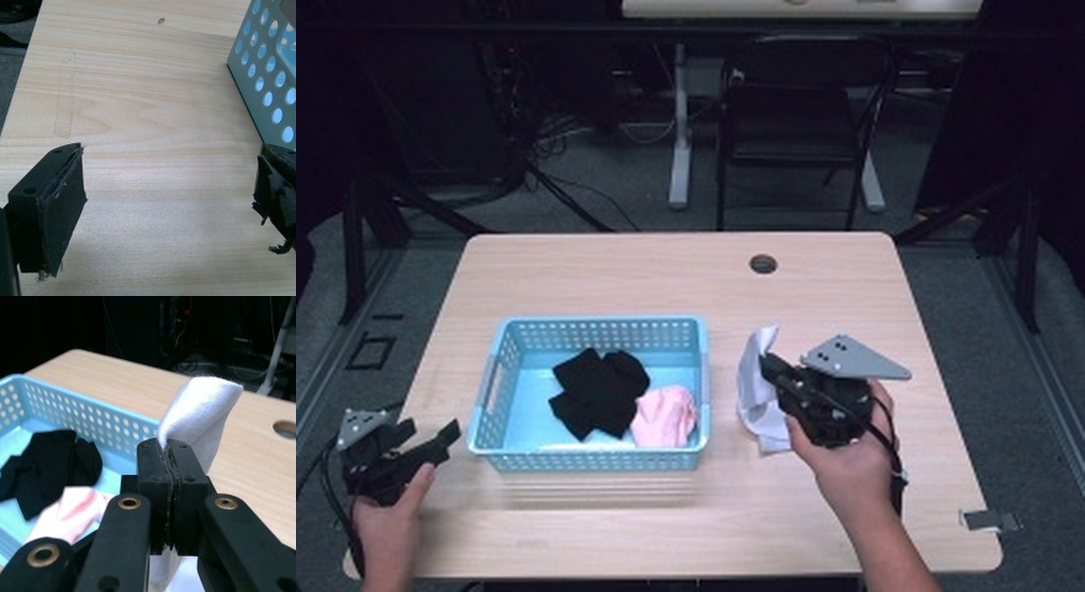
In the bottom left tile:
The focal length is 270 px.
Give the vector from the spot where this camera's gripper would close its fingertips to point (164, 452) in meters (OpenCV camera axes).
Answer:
(0.003, -0.005, 0.000)

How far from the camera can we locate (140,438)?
13.49 inches

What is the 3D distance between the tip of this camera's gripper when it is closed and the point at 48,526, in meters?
0.22

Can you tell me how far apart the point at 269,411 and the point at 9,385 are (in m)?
0.44

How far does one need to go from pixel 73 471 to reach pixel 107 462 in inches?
2.09

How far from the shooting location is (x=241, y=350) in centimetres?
201.0

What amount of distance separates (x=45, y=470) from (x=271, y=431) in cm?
35.0

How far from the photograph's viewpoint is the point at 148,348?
1.59m

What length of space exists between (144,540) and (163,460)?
0.04 metres

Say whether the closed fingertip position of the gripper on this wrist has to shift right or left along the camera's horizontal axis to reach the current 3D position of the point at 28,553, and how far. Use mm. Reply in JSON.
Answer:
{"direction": "left", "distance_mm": 29}

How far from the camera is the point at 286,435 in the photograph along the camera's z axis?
0.44m

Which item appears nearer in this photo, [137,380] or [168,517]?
[168,517]

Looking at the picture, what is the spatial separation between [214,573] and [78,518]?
24.8 cm

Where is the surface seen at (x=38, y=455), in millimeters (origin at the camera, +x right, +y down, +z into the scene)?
(-155, 17, 373)

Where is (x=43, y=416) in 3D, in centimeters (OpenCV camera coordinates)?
(-17.3, -4.6, 43.7)

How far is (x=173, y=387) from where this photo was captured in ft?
1.78

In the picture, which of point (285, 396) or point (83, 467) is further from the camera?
point (285, 396)

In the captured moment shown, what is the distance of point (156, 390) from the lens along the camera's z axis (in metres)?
0.53

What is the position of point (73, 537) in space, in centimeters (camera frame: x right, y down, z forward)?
(-7.7, 9.6, 27.2)

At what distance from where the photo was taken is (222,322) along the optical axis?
5.216 ft

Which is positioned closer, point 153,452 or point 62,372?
point 153,452

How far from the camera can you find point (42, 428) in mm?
440

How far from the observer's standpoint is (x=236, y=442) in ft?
1.36

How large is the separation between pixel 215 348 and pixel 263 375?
1.320 feet

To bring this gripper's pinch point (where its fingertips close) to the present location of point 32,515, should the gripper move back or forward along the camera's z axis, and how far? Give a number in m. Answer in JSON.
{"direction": "forward", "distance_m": 0.194}

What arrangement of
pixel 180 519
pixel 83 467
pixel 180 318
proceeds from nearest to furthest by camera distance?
pixel 180 519 < pixel 83 467 < pixel 180 318

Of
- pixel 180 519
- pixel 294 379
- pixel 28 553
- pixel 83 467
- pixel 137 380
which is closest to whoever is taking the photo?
pixel 28 553
